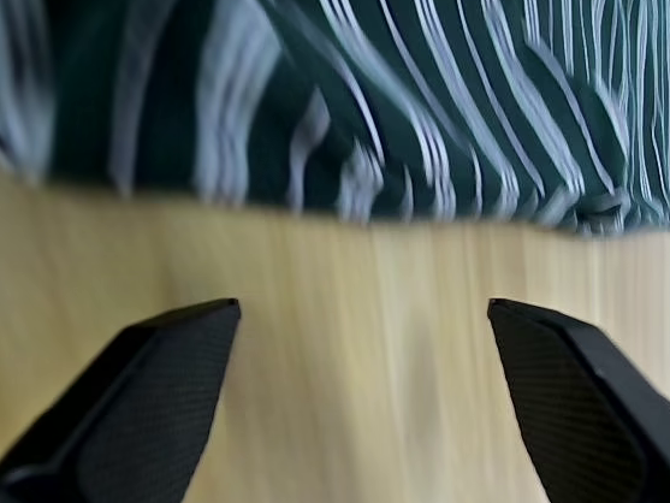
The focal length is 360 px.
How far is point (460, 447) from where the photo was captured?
0.17 m

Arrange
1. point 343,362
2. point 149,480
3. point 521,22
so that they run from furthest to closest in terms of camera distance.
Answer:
point 521,22
point 343,362
point 149,480

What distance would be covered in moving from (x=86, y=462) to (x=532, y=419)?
0.08 metres

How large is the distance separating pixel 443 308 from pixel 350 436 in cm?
6.9

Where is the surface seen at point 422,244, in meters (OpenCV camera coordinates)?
(0.037, -0.003, 0.157)

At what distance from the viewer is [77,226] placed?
0.306 ft

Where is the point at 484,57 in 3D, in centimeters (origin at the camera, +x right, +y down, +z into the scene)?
(6.5, -8.4, 16.9)

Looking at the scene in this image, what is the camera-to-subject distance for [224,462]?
0.11 meters

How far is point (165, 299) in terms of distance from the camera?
3.98 inches

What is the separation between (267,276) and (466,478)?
14.5 centimetres

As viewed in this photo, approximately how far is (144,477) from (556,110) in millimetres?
230

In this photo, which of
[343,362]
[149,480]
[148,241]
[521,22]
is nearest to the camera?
[149,480]

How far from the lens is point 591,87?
0.21 meters

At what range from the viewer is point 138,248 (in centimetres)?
9.8

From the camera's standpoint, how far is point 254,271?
11.5 centimetres

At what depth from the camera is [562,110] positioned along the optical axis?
200 mm

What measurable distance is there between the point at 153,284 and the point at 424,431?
5.05 inches

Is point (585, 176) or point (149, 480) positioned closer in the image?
point (149, 480)

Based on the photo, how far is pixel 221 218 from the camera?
11.0 centimetres

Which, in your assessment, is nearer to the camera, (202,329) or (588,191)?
(202,329)

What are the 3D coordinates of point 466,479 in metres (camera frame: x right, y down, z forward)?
(0.064, 0.112, 0.172)

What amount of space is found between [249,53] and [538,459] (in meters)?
0.13

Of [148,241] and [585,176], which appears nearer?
[148,241]
